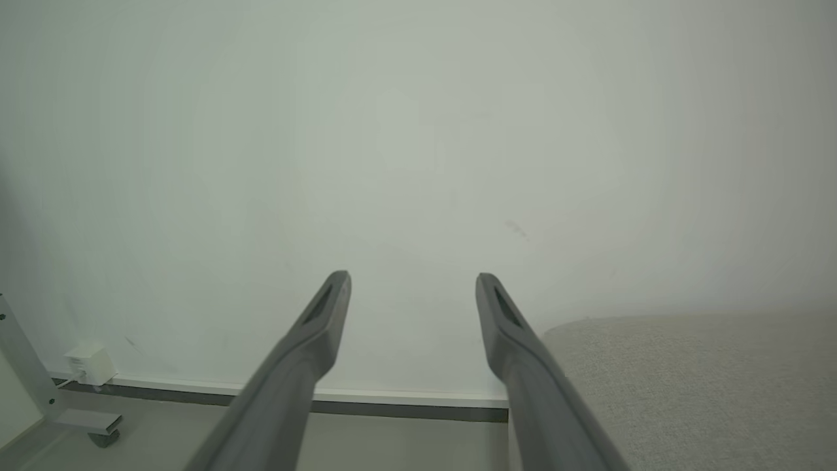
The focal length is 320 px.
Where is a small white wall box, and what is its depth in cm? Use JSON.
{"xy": [91, 365], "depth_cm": 77.2}
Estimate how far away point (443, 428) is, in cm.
70.4
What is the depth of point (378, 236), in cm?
58.2
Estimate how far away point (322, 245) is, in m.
0.605
